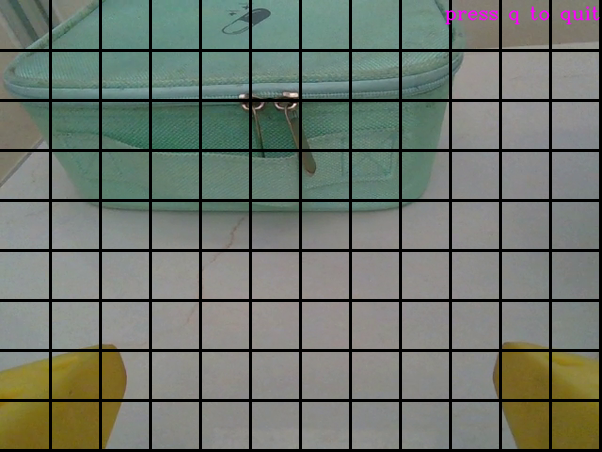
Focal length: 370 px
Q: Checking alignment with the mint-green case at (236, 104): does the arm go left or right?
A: Left
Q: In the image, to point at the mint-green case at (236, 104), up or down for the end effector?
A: Up
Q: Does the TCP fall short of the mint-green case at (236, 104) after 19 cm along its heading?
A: No
